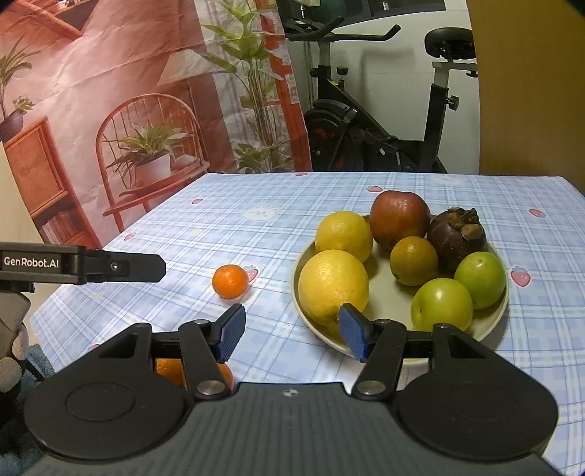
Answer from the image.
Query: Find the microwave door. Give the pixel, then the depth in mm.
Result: I can't find the microwave door in this picture.
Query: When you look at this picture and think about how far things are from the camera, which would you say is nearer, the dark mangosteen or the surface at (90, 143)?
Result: The dark mangosteen.
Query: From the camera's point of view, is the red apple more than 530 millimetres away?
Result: No.
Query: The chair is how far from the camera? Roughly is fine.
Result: 857 millimetres.
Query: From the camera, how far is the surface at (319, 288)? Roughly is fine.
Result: 189 millimetres.
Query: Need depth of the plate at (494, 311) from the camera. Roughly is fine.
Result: 160 millimetres.
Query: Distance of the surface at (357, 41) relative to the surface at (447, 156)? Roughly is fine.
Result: 750 millimetres.
